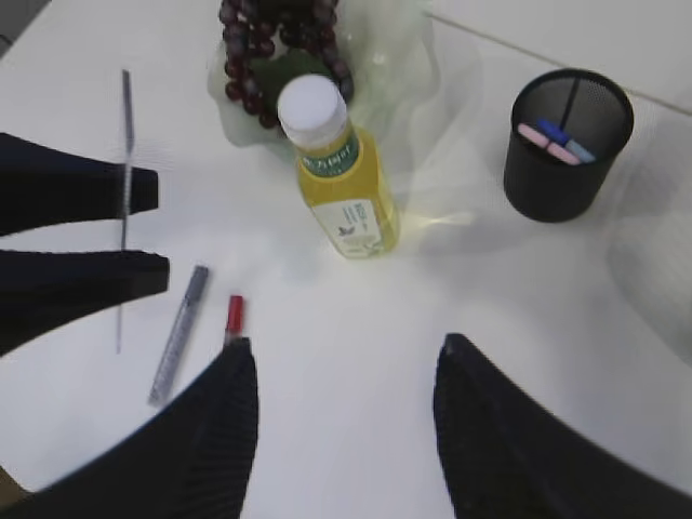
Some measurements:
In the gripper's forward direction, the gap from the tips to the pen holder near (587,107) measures 32.2 centimeters.
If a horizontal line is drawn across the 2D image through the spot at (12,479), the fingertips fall above it.
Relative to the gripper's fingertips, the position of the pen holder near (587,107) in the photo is higher.
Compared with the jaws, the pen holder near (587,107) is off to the right.
